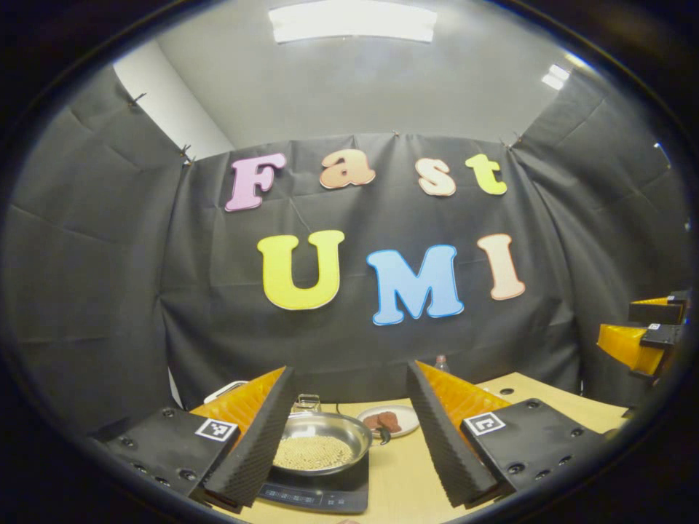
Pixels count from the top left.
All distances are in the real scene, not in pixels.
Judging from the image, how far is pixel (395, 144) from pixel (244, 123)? 2400 millimeters.
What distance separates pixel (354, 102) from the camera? 2088 millimeters.
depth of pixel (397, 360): 831 millimeters.
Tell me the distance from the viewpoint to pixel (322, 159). 1123 millimeters.
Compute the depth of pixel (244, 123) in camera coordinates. 2318 millimeters.
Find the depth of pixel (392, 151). 1134 millimeters.
